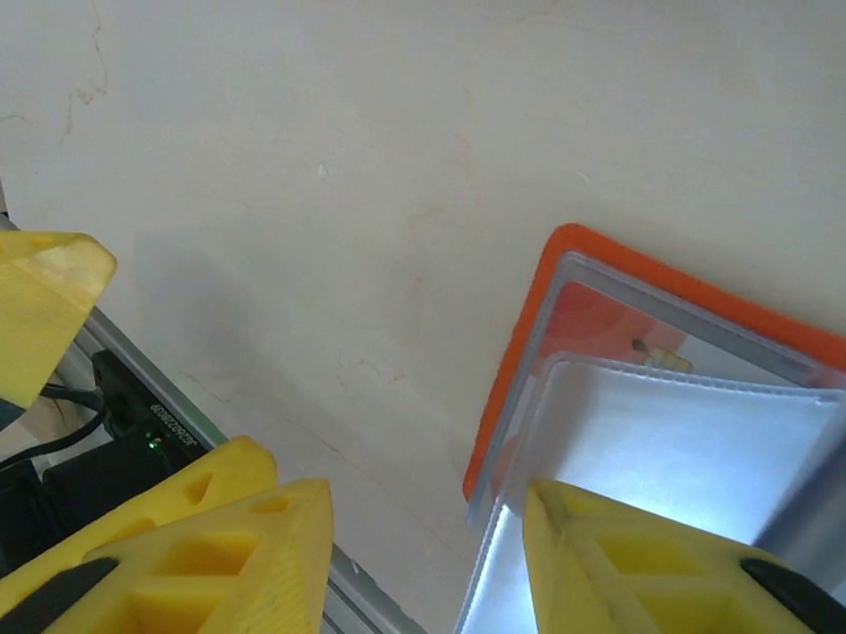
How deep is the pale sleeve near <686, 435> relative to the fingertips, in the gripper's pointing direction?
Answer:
2.1cm
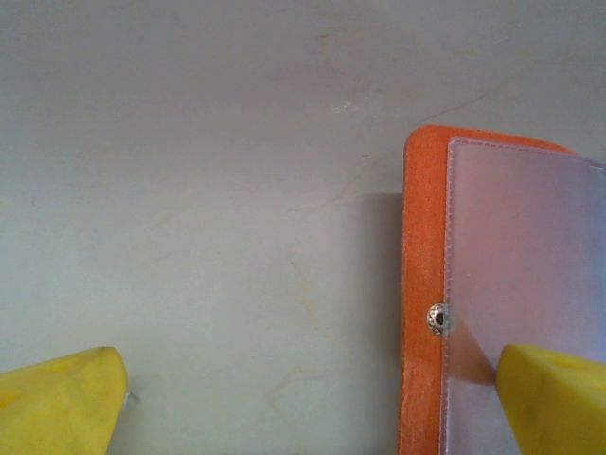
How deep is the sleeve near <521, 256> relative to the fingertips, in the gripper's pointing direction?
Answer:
2.0cm
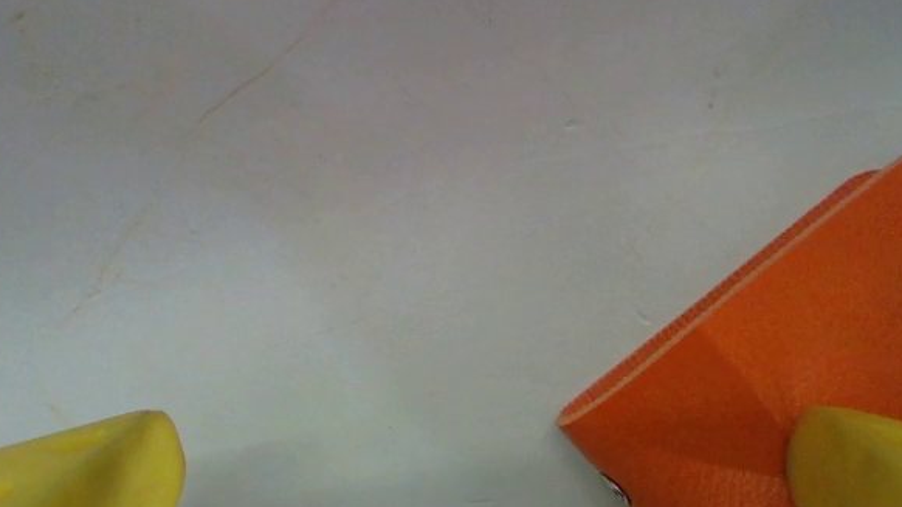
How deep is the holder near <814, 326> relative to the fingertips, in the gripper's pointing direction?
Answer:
0.6cm
